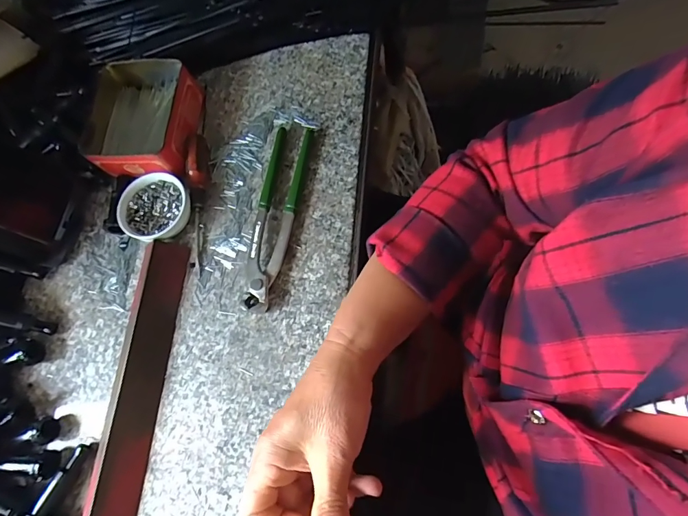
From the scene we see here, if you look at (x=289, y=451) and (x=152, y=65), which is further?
(x=152, y=65)

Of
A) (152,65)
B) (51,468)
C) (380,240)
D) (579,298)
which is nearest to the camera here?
(579,298)

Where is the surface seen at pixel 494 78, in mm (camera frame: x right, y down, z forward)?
(495, -593, 1297)

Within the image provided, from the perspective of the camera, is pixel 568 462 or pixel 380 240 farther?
pixel 380 240

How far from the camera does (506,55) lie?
1.22 metres

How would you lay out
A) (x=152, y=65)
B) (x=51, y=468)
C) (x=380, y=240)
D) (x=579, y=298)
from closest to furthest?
(x=579, y=298) → (x=380, y=240) → (x=51, y=468) → (x=152, y=65)

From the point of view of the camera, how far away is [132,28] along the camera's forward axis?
470mm

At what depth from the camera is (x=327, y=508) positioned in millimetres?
225

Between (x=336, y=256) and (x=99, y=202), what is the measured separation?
0.29 meters

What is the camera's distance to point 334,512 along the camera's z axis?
0.23 m

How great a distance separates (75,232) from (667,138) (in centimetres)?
51.9

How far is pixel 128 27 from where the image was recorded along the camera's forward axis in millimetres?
470

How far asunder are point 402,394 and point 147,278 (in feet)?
1.53

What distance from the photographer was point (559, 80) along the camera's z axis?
1.20 metres

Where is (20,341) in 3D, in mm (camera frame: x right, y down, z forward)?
(-319, 82, 387)

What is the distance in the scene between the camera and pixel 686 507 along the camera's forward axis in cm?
16.8

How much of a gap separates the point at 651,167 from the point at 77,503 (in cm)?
49.9

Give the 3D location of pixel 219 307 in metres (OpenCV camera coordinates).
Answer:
(-0.123, 0.048, 0.387)

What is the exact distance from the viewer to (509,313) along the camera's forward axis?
12.27 inches

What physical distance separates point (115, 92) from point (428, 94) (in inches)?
43.94

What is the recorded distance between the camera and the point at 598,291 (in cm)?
22.0

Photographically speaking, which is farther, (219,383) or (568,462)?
(219,383)

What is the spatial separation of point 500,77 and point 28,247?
4.515ft
